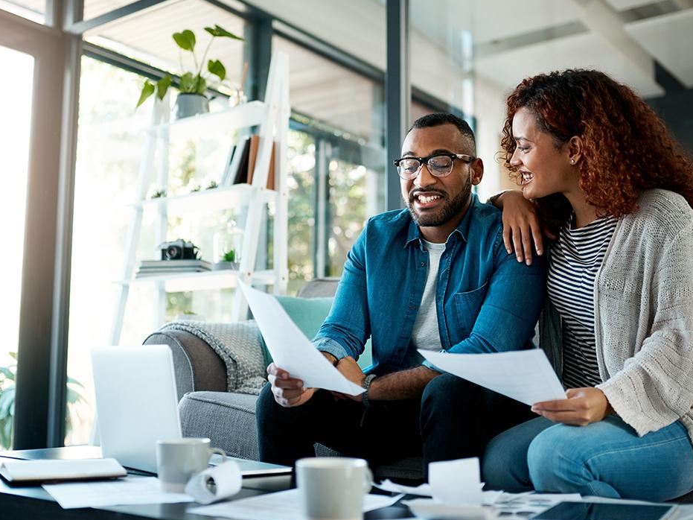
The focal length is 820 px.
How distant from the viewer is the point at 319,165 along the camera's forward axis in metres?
3.40

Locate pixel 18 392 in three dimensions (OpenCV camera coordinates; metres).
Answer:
(-1.42, 0.57, 3.55)

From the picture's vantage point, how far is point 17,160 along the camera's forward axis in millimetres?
3603

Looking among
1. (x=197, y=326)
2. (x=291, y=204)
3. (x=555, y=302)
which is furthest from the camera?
(x=291, y=204)

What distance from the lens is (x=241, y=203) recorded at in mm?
3298

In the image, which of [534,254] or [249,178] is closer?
[534,254]

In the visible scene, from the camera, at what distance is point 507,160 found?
1.78 metres

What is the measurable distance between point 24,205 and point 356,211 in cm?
151

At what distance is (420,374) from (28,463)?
0.73 meters

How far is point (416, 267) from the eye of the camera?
1824mm

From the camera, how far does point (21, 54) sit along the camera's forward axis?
3.64 metres

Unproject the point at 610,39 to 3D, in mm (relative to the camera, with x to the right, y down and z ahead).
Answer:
(869, -724, 2688)

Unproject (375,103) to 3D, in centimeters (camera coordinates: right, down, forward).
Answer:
(11, -61, 319)

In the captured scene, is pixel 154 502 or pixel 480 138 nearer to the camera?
pixel 154 502

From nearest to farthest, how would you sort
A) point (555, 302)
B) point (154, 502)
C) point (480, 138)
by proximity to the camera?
1. point (154, 502)
2. point (555, 302)
3. point (480, 138)

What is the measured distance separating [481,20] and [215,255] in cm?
132

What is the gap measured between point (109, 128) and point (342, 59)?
117 cm

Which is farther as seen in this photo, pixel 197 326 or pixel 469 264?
pixel 197 326

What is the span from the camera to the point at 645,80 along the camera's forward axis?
257cm

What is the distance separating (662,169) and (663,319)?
0.32 metres

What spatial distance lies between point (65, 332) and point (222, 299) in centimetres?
74

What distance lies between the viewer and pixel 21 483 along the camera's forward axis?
46.3 inches

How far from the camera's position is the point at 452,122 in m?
1.85
